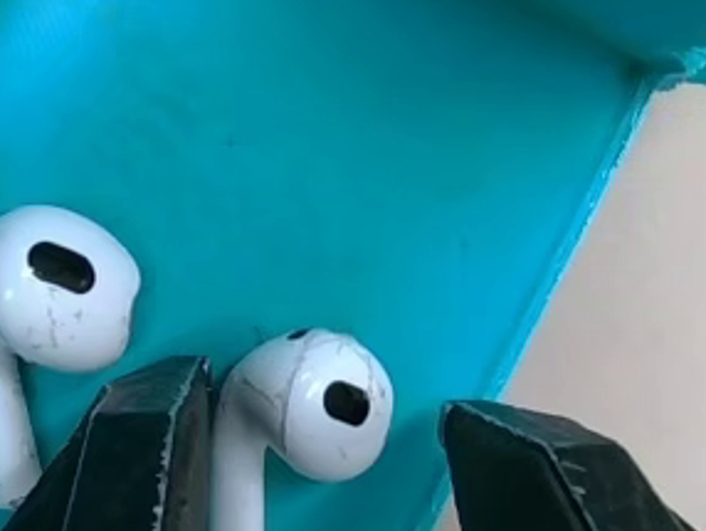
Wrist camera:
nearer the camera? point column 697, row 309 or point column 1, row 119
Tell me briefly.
Should be point column 1, row 119.

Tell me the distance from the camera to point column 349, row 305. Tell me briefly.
Roughly 4.2 in.

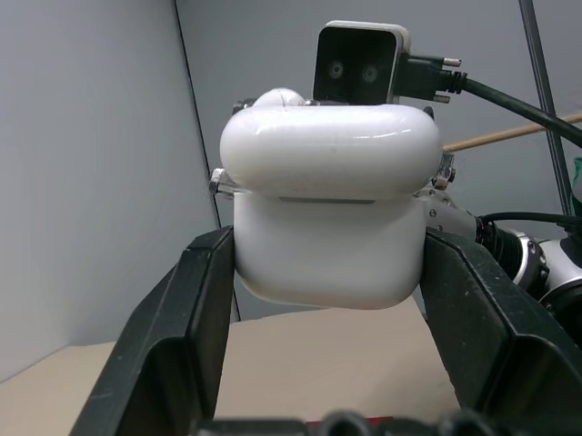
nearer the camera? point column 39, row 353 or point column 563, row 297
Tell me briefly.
Should be point column 563, row 297.

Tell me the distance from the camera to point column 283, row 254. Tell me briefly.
Roughly 3.6 in.

